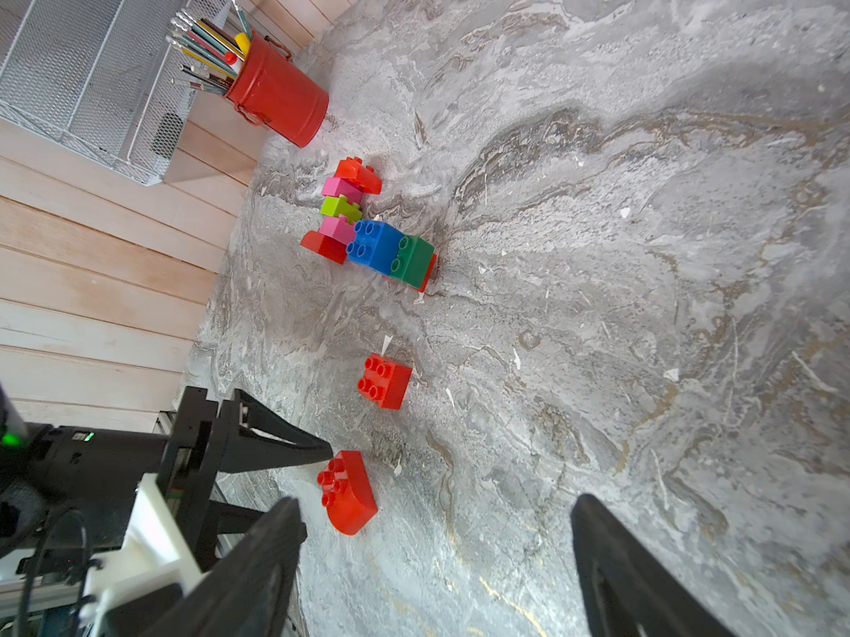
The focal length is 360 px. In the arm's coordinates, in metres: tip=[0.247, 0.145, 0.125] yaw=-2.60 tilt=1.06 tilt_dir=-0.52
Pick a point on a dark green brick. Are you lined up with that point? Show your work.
Dark green brick: at (411, 264)
Where the gripper would land if lowered vertically: (594, 499)
Offset right in the image ≈ -0.095 m
Offset up in the image ≈ 0.143 m
Image right, in the arm's axes = (cos(yaw), sin(yaw)) = (cos(-2.60), sin(-2.60)) = (-0.857, -0.516)
Image up, in the arm's axes = (-sin(yaw), cos(yaw)) = (0.516, -0.857)
Move = offset right × image right + offset up × image up = -0.095 × (-0.857, -0.516) + 0.143 × (0.516, -0.857) = (0.155, -0.074) m
Goal = tip + move = (0.247, 0.145) + (0.155, -0.074) = (0.402, 0.071) m
Length of the move = √(0.155² + (-0.074)²) = 0.172 m
Lined up (within 0.02 m)? 0.172 ≥ 0.02, so no
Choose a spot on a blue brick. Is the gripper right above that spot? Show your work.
Blue brick: at (372, 250)
Where the gripper would land if lowered vertically: (594, 499)
Offset right in the image ≈ -0.113 m
Offset up in the image ≈ 0.150 m
Image right, in the arm's axes = (cos(yaw), sin(yaw)) = (cos(-2.60), sin(-2.60)) = (-0.857, -0.516)
Image up, in the arm's axes = (-sin(yaw), cos(yaw)) = (0.516, -0.857)
Move = offset right × image right + offset up × image up = -0.113 × (-0.857, -0.516) + 0.150 × (0.516, -0.857) = (0.174, -0.070) m
Goal = tip + move = (0.247, 0.145) + (0.174, -0.070) = (0.421, 0.075) m
Length of the move = √(0.174² + (-0.070)²) = 0.188 m
Lined up (within 0.02 m)? 0.188 ≥ 0.02, so no
